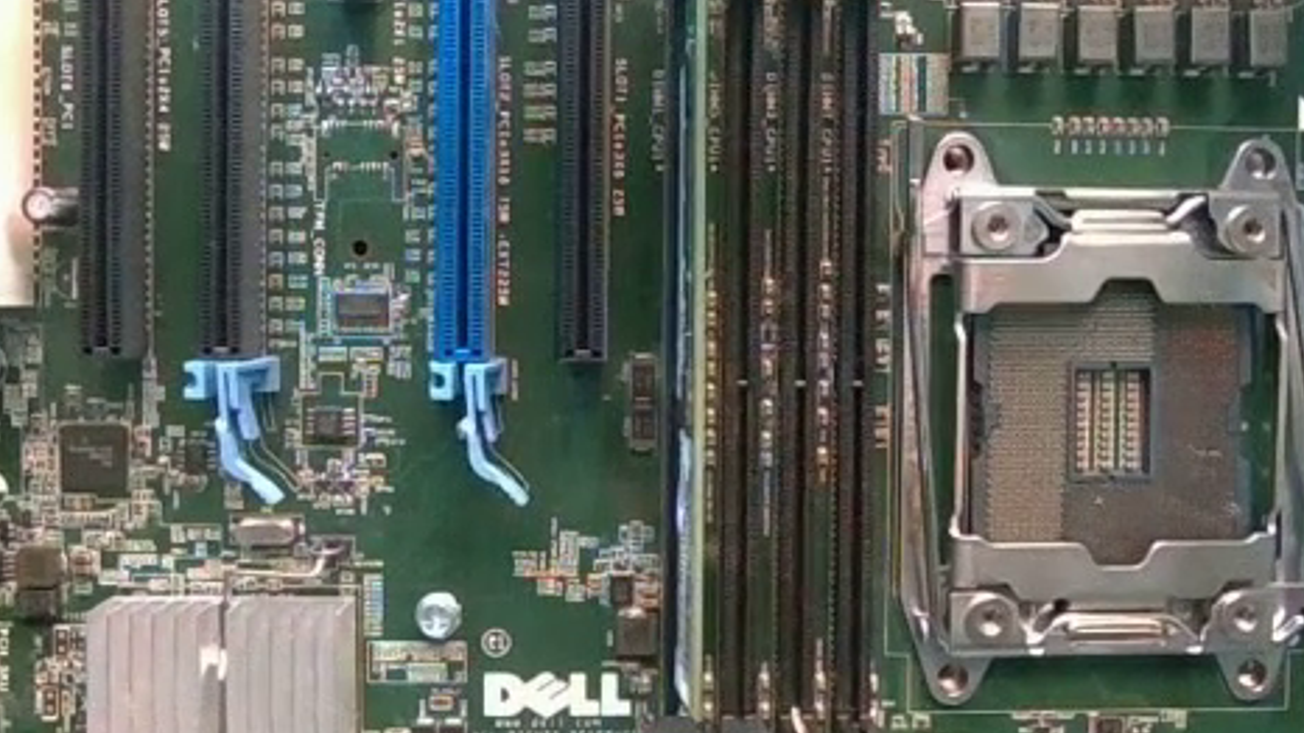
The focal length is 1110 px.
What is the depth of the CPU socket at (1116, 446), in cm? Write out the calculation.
Physical span ≈ 8.3 cm
Endpoints: (1116, 191), (1116, 653)
Apparent span = 653 - 191 = 462 px
Depth = focal length * physical span / apparent span = 1110 * 8.3 / 462 = 19.9 cm
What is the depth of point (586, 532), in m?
0.199
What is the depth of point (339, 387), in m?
0.197
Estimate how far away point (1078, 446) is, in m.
0.199
